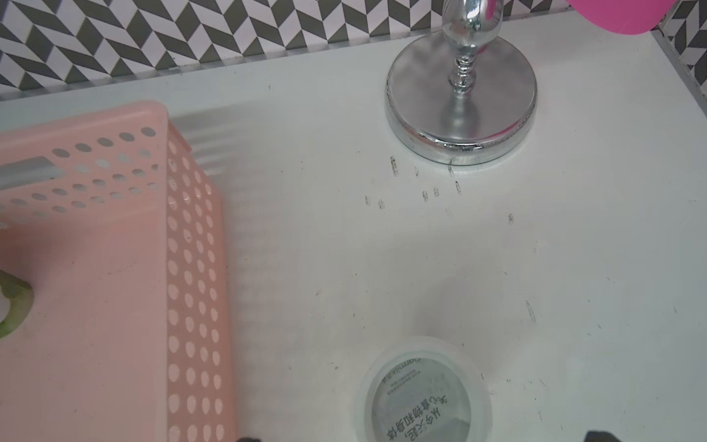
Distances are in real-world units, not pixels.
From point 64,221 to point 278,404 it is twenty-three centimetres.
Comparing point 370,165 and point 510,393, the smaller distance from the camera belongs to point 510,393.
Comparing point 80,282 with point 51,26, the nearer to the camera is point 80,282.
